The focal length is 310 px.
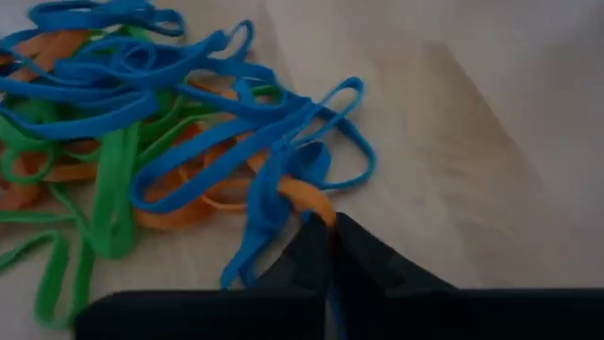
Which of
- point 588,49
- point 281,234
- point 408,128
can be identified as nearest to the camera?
point 281,234

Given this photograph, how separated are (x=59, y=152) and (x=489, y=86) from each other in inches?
7.45

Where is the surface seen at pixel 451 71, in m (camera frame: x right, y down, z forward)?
(0.074, -0.051, 0.153)

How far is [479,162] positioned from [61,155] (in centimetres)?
16.7

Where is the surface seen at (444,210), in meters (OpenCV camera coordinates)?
(0.055, 0.014, 0.119)

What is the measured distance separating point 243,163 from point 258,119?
0.061 ft

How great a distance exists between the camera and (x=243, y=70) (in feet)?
0.464

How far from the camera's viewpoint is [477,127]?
13.7cm

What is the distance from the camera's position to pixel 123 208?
106 mm

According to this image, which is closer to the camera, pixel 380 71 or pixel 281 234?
pixel 281 234

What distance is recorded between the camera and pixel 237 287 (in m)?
0.104

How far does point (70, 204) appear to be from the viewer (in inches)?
4.62

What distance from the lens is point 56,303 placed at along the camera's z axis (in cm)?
10.5

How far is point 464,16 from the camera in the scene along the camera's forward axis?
6.82 inches

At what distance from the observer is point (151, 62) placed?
0.122 m

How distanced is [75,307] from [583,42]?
261 millimetres

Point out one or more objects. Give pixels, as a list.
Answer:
- orange band [307,200]
